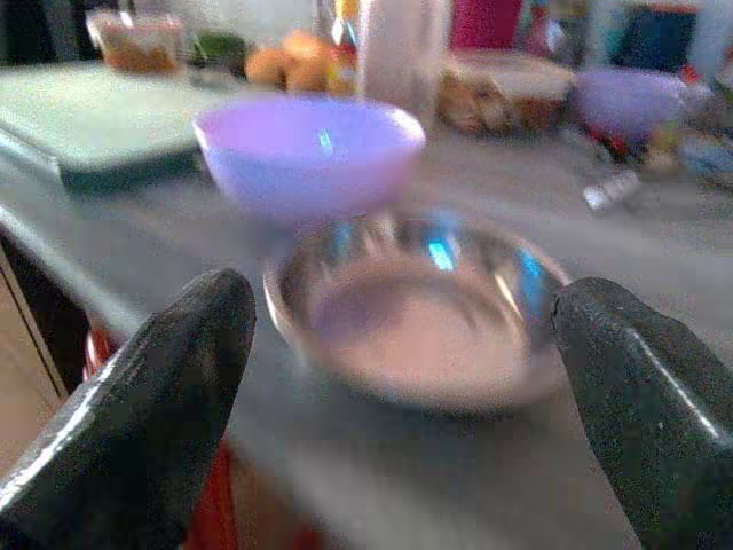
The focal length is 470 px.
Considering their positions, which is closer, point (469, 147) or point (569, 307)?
point (569, 307)

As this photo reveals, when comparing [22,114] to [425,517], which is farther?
[22,114]

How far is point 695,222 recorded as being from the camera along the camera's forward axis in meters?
0.33

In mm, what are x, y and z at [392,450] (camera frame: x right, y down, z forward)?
(9, 61, 153)

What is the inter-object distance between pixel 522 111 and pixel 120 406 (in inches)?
20.36

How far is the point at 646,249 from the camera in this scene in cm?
28.9

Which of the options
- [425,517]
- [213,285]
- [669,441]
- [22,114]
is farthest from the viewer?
[22,114]

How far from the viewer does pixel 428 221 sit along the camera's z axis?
9.69 inches

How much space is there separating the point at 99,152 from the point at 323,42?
349mm

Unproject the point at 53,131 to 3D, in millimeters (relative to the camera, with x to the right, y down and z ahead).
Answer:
(-255, -111, 375)

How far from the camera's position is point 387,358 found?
0.19 meters

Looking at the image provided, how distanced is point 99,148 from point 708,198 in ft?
1.55

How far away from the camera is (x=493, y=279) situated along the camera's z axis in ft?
0.76

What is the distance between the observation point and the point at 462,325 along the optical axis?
0.685 ft

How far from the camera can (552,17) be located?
0.58m

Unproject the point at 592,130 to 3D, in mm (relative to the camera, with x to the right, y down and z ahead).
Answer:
(252, -153, 513)

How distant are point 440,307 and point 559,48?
1.725 feet

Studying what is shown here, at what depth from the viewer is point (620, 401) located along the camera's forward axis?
0.239ft

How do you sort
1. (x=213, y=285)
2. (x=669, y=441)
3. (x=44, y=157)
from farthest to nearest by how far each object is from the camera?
(x=44, y=157) > (x=213, y=285) > (x=669, y=441)

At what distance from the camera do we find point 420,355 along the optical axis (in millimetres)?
193

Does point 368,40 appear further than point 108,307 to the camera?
Yes

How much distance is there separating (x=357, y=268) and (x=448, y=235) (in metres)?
0.05

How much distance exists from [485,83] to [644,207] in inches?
8.53
